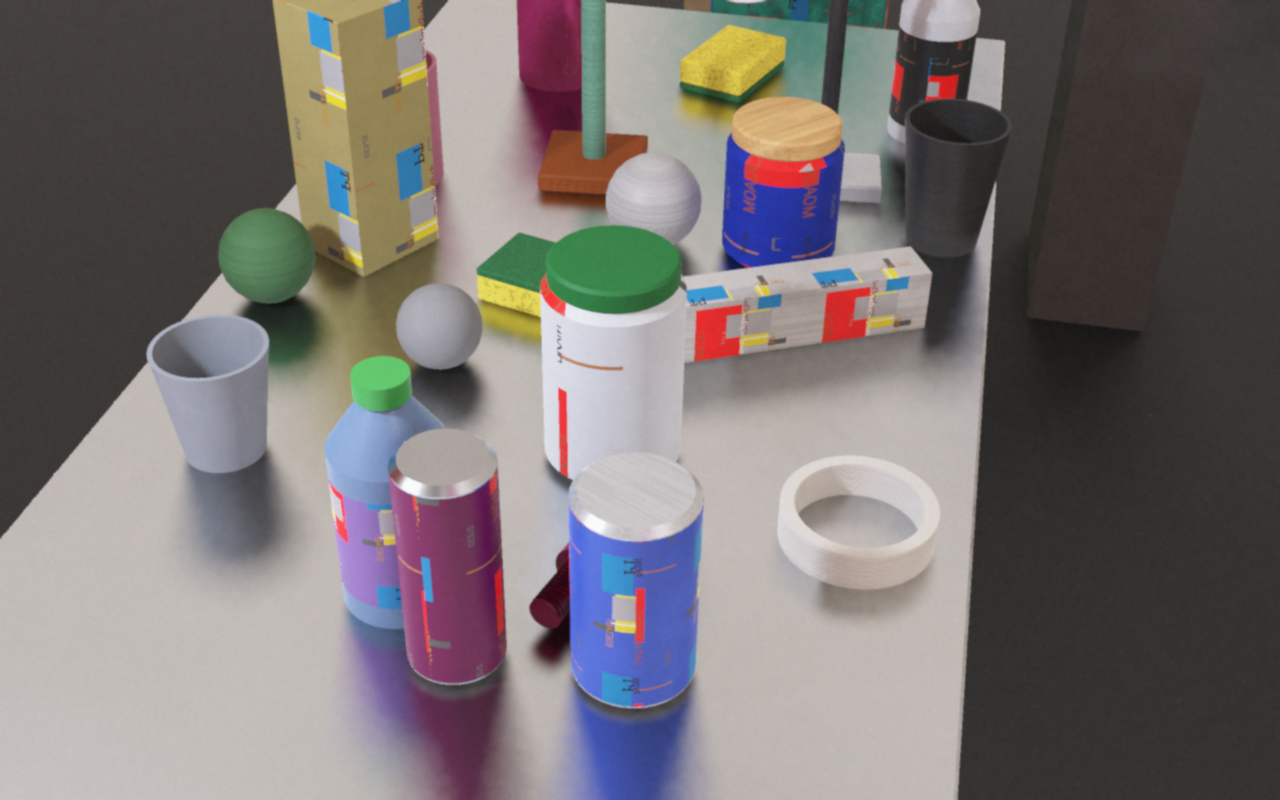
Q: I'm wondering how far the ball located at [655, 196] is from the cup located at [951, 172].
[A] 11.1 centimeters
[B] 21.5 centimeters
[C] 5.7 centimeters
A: [B] 21.5 centimeters
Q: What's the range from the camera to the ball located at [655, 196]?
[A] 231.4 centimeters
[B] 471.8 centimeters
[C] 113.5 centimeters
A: [C] 113.5 centimeters
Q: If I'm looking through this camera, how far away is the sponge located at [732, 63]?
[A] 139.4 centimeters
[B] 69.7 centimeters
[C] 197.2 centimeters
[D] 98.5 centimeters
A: [A] 139.4 centimeters
